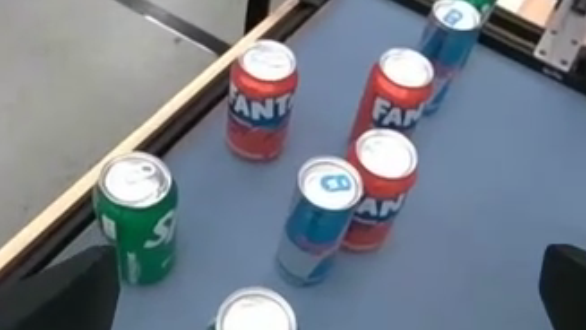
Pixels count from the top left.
[INFO] the blue can at (x=330, y=183) z distance from camera (m): 0.469
[INFO] the red can at (x=382, y=155) z distance from camera (m): 0.506
[INFO] the green can at (x=135, y=198) z distance from camera (m): 0.450
